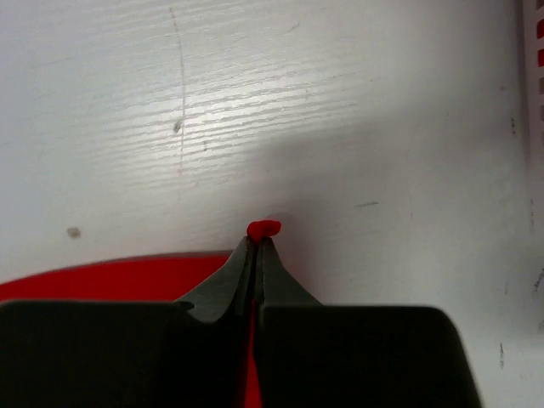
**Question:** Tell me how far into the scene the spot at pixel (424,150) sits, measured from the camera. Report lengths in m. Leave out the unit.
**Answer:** 0.155

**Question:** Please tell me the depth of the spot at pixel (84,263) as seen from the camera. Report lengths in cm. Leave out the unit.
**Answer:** 16.4

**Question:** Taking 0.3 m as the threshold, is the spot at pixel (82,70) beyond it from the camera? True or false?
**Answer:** false

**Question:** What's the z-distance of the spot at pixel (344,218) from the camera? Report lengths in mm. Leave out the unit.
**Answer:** 161

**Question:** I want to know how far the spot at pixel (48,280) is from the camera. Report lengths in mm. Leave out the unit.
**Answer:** 165

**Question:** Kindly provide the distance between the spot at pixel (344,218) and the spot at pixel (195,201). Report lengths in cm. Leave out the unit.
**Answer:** 7.2

